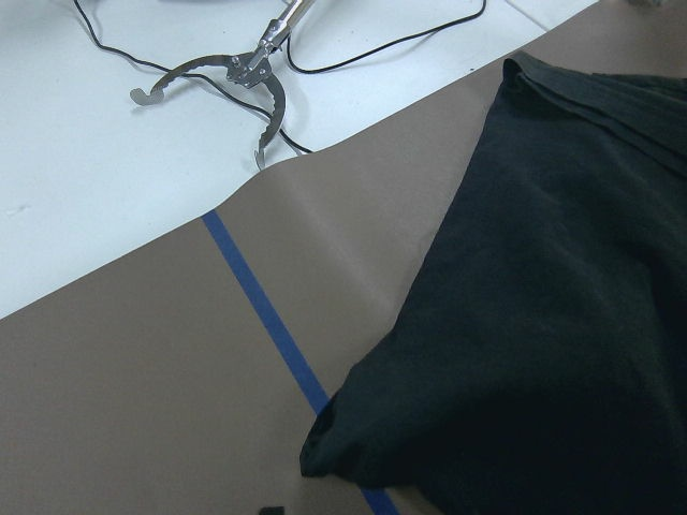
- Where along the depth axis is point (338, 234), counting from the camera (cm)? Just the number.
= 31.1
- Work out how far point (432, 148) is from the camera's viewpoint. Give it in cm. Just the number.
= 33.8
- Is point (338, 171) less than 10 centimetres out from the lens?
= No
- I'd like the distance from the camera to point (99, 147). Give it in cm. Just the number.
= 51.1
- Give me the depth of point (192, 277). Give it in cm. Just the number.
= 30.5
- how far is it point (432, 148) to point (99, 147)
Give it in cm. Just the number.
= 35.8
